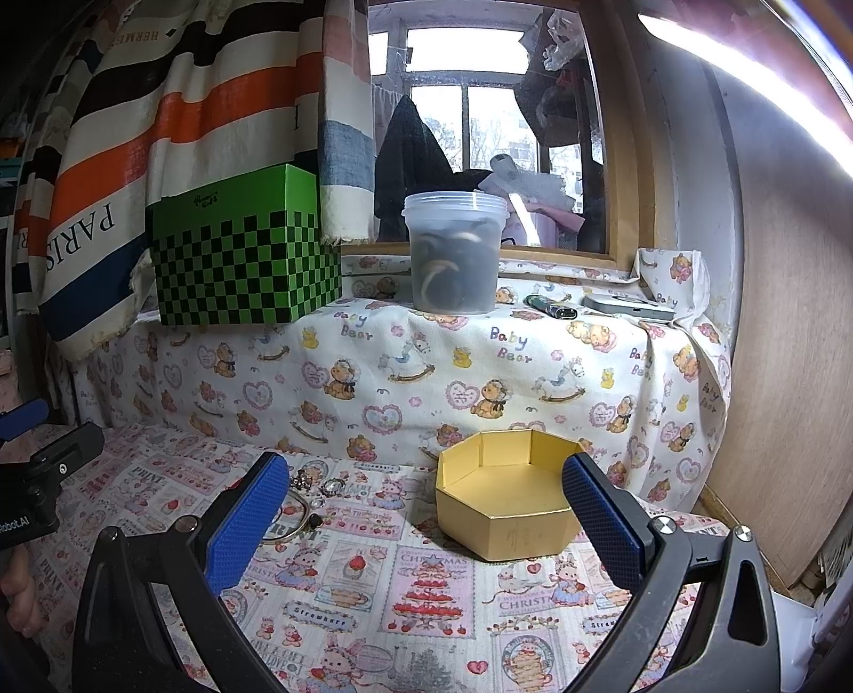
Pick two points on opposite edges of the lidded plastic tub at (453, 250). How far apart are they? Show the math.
True size: about 7.9 cm
Edges: (410, 252), (499, 252)
Size in pixels = 499 - 410 = 89 px
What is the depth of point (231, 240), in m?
0.230
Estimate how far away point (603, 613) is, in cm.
13.2
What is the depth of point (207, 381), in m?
0.300
